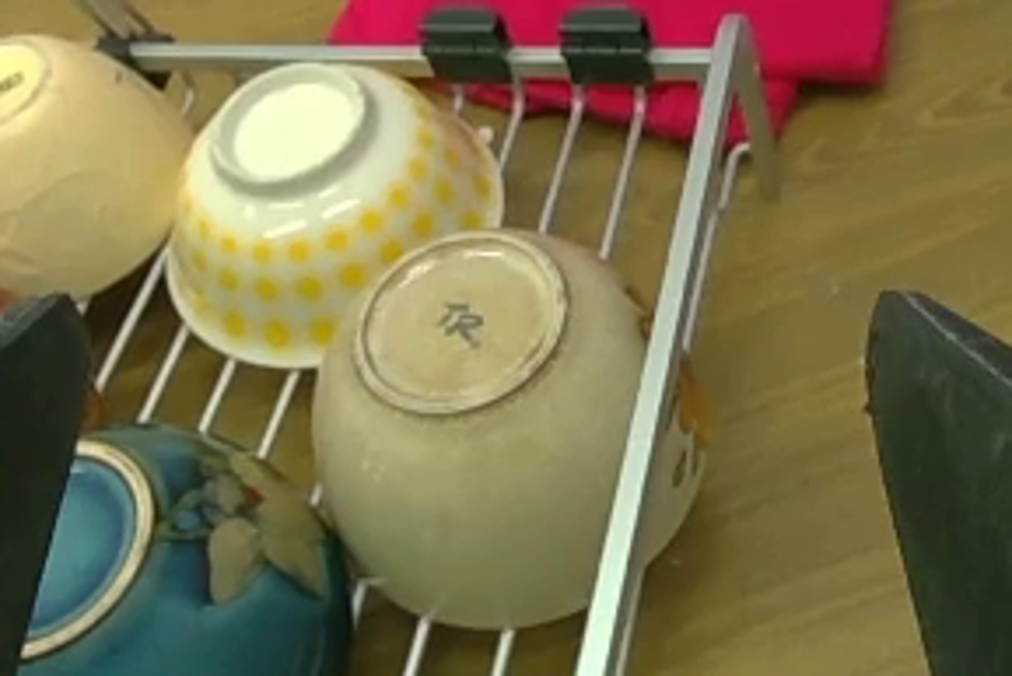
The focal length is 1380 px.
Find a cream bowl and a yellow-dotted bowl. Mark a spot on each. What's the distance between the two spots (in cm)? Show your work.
Cream bowl: pixel (481, 376), depth: about 35.5 cm
Yellow-dotted bowl: pixel (323, 173), depth: about 43.5 cm
Offset in the image plane: about 7.3 cm
Depth offset = 43.5 - 35.5 = 8.0 cm
Straight-line distance = sqrt(offset in the image plane^2 + depth offset^2) = sqrt(7.3^2 + 8.0^2) = 10.8 cm
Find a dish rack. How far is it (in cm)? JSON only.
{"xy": [190, 376], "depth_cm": 51.5}
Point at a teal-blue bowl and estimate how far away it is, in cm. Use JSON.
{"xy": [190, 611], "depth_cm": 33.5}
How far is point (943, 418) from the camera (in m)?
0.121
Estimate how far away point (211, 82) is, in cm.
63.2
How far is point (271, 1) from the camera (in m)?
0.669
